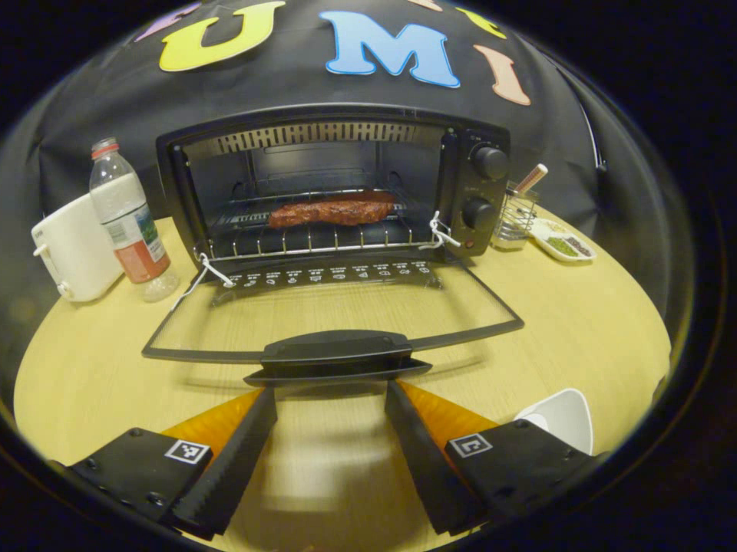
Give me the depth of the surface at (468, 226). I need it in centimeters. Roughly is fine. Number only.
27
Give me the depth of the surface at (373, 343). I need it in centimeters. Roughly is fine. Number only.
14
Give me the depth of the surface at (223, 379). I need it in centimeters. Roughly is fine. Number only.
16
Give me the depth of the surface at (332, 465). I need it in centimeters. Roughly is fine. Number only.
11
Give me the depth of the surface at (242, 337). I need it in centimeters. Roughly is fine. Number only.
19
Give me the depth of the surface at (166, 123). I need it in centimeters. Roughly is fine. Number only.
30
